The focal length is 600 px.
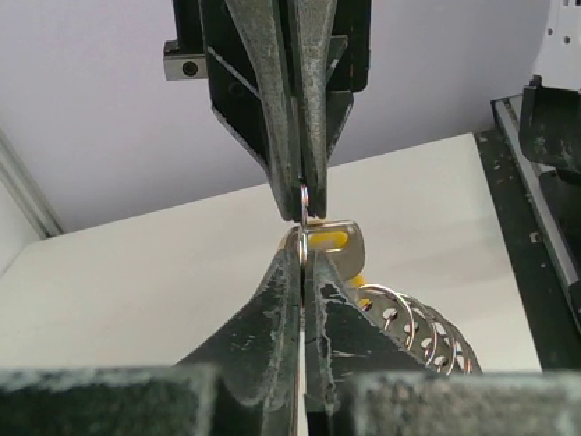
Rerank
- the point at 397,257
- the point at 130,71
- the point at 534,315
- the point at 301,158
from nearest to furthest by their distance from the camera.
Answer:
1. the point at 301,158
2. the point at 534,315
3. the point at 397,257
4. the point at 130,71

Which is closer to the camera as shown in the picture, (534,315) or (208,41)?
(208,41)

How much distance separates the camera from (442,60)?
0.782 meters

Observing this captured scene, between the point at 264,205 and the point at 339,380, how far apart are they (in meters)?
0.728

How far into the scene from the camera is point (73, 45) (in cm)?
83.2

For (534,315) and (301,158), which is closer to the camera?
(301,158)

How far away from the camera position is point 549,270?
526 mm

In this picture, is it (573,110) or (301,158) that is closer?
(301,158)

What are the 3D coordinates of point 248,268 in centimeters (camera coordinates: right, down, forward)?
(-4.7, 5.7, 69.1)

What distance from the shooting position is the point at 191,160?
91.0cm

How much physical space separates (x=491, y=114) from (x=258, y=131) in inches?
26.99

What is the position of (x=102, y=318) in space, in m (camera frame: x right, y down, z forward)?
(-0.219, 0.117, 0.713)

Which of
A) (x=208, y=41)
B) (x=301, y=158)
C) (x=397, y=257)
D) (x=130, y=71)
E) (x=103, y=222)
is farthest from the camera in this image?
(x=103, y=222)

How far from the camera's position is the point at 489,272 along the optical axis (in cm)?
54.7

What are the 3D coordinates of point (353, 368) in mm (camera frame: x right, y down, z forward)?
(8, 20, 79)

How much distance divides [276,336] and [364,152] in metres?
0.794

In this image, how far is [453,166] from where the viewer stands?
0.720 meters

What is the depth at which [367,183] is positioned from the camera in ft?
2.489

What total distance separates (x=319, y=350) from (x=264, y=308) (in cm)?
2.0

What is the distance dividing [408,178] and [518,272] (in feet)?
0.740

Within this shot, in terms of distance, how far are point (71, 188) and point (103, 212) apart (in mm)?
62

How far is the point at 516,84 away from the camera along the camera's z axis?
0.788 meters

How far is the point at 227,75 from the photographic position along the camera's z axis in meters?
0.212
